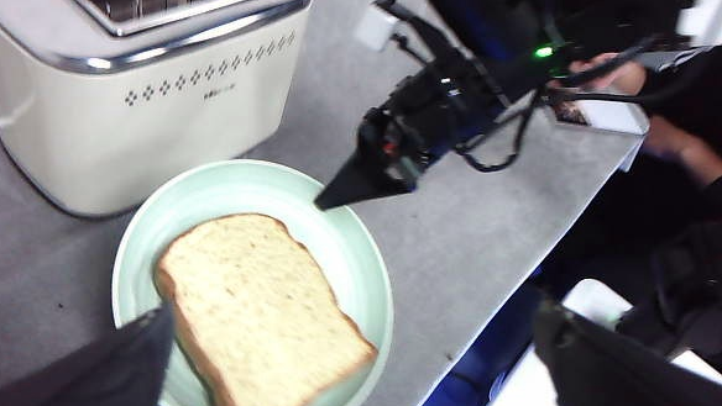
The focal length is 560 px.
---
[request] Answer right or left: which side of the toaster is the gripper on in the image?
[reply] right
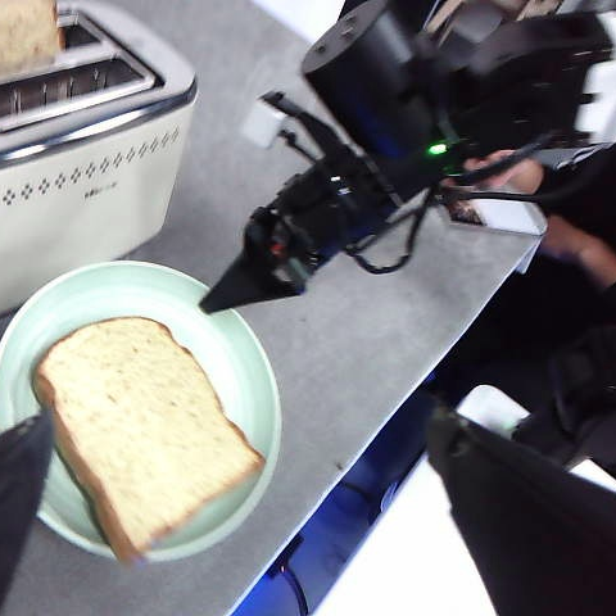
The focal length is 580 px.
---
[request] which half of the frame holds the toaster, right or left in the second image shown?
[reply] left
